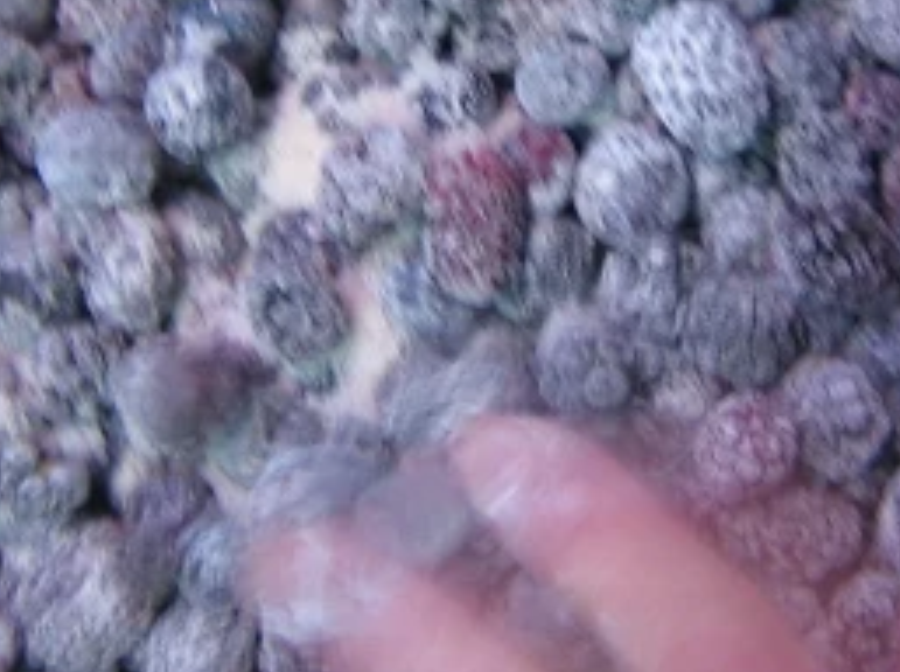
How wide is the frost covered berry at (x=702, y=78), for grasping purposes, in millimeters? 15mm
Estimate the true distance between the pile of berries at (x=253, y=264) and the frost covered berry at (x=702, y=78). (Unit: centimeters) 6.5cm
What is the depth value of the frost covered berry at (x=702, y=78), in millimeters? 345mm
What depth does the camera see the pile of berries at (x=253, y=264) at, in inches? 14.0in
